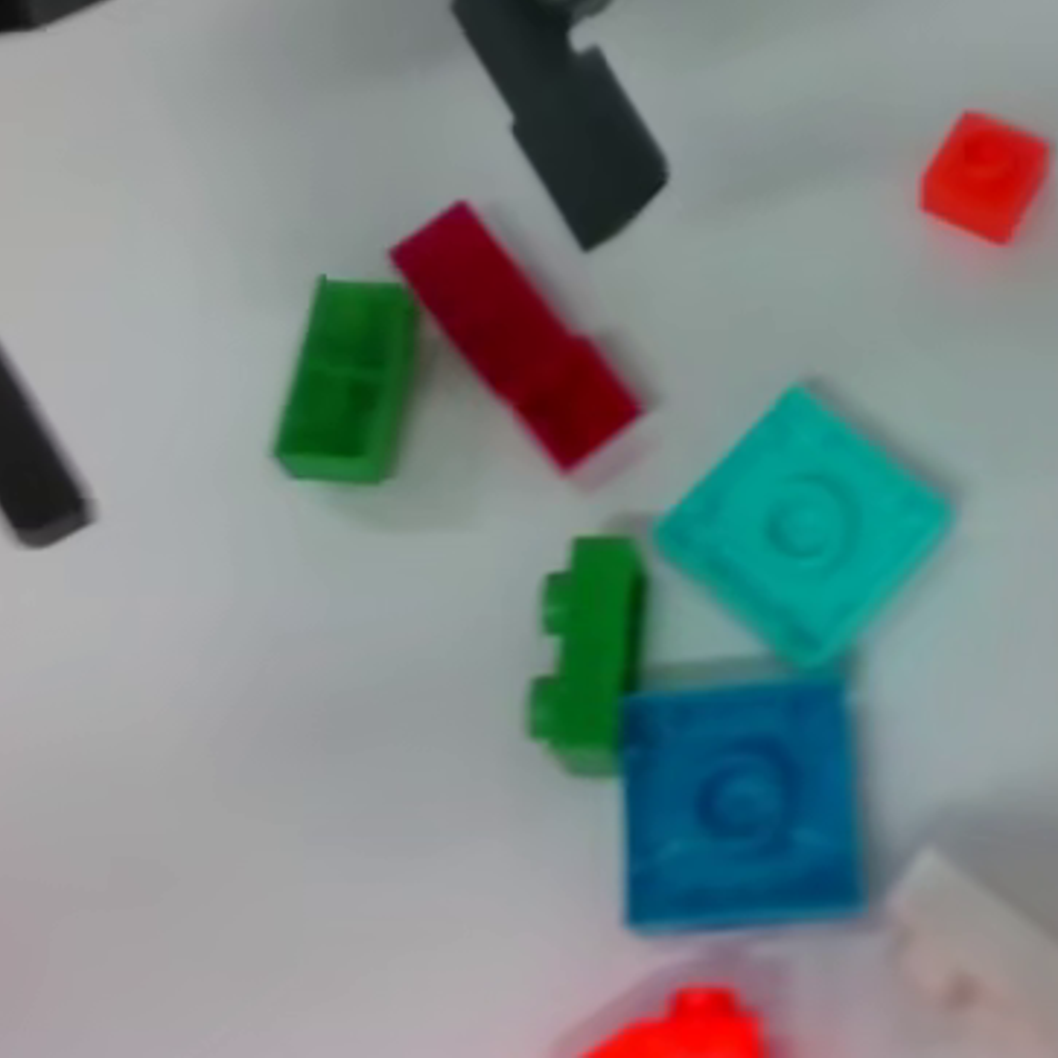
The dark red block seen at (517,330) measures 0.6 in across.
